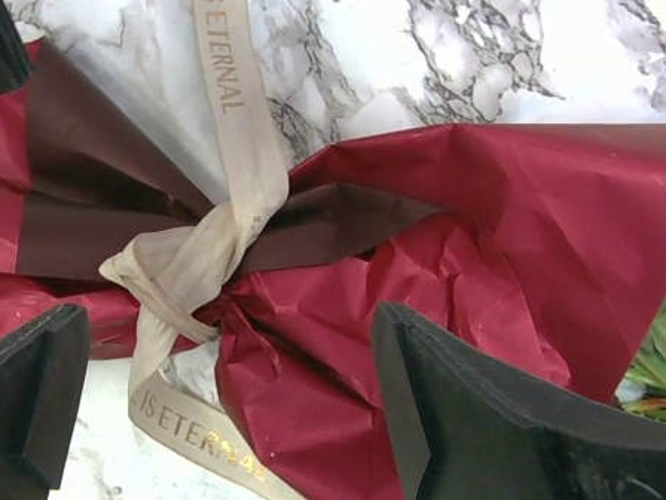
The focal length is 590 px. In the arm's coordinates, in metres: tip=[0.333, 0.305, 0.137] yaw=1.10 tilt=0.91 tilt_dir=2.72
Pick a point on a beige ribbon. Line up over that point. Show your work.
Beige ribbon: at (176, 268)
Spot straight below the gripper: (248, 301)
Offset right in the image ≈ -0.025 m
Offset up in the image ≈ 0.013 m
Image right, in the arm's axes = (cos(yaw), sin(yaw)) = (cos(1.10), sin(1.10)) = (0.454, 0.891)
Image up, in the arm's axes = (-sin(yaw), cos(yaw)) = (-0.891, 0.454)
Move = offset right × image right + offset up × image up = -0.025 × (0.454, 0.891) + 0.013 × (-0.891, 0.454) = (-0.023, -0.016) m
Target = tip + move = (0.333, 0.305) + (-0.023, -0.016) = (0.310, 0.289) m
Distance to move = √((-0.023)² + (-0.016)²) = 0.028 m
Lined up before the move (within 0.02 m)? 0.028 ≥ 0.02, so no
